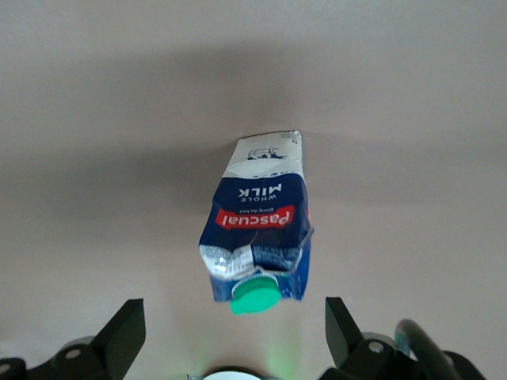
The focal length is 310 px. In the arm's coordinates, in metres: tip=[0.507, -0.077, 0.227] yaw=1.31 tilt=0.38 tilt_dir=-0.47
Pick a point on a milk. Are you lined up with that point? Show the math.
Milk: at (257, 229)
Spot straight below the gripper: (241, 262)
Error right in the picture ≈ 0.009 m
Error up in the picture ≈ 0.010 m
Picture right, in the arm's axes = (cos(yaw), sin(yaw)) = (cos(1.31), sin(1.31)) = (0.258, 0.966)
Picture up, in the arm's axes = (-sin(yaw), cos(yaw)) = (-0.966, 0.258)
Move = error right × picture right + error up × picture up = 0.009 × (0.258, 0.966) + 0.010 × (-0.966, 0.258) = (-0.007, 0.011) m
Goal = tip + move = (0.507, -0.077) + (-0.007, 0.011) = (0.500, -0.066) m
Distance to move = √((-0.007)² + 0.011²) = 0.013 m
Lined up (within 0.02 m)? 0.013 < 0.02, so yes
